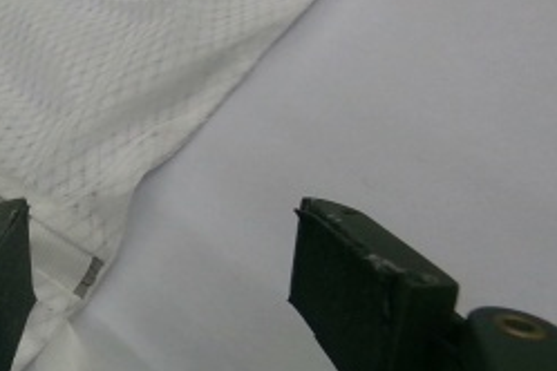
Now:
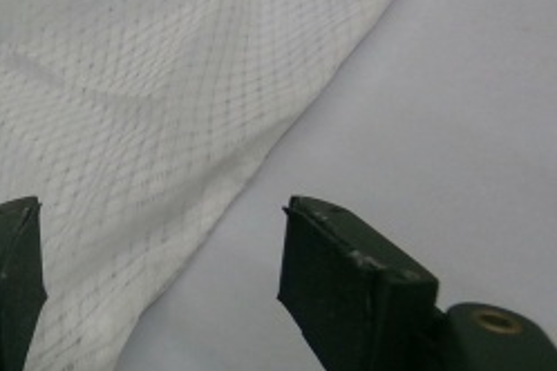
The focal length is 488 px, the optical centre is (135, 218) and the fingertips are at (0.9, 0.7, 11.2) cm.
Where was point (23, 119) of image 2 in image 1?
[47, 22]
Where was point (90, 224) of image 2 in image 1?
[108, 101]
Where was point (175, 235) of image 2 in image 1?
[180, 116]
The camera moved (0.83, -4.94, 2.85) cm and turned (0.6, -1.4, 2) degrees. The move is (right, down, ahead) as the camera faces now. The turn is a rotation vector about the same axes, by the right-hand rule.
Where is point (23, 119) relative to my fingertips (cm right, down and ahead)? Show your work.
Same point in image 1: (47, 22)
Lens distortion: small
With the camera's turn undone = (47, 22) rotated by (-0.6, 1.4, -2) degrees = (53, 32)
Disparity in y = 32 - 119 = -87 px
Pixels from centre = 32 - 218 = -186 px
Depth = (focal length · move down - pixels from centre · move ahead) / disparity = (488 · (-4.94) - (-186) · 2.85) / (-87) = (-2410.72 - (-530.1)) / (-87) = -1880.62 / (-87) = 21.6 cm
Right of the camera = (x - centre x) · depth / focal length = (23 - 135) · 21.6 / 488 = -5.0 cm
Down from the camera = (y - centre y) · depth / focal length = (119 - 218) · 21.6 / 488 = -4.4 cm
Offset = (right, down, depth) - fingertips = (-5.0, -4.4, 21.6) - (0.9, 0.7, 11.2) = (-5.9, -5.1, 10.4) cm
Between the fingers? no
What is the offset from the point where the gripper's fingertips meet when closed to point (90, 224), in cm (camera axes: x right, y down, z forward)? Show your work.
Same point in image 1: (108, 101)
Lens distortion: small
With the camera's turn undone = (108, 101) rotated by (-0.6, 1.4, -2) degrees = (116, 107)
Disparity in y = 107 - 224 = -117 px
Pixels from centre = 107 - 218 = -111 px
Depth = (focal length · move down - pixels from centre · move ahead) / disparity = (488 · (-4.94) - (-111) · 2.85) / (-117) = (-2410.72 - (-316.35)) / (-117) = -2094.37 / (-117) = 17.9 cm
Right of the camera = (x - centre x) · depth / focal length = (90 - 135) · 17.9 / 488 = -1.7 cm
Down from the camera = (y - centre y) · depth / focal length = (224 - 218) · 17.9 / 488 = 0.2 cm
Offset = (right, down, depth) - fingertips = (-1.7, 0.2, 17.9) - (0.9, 0.7, 11.2) = (-2.6, -0.5, 6.7) cm
Between the fingers? no
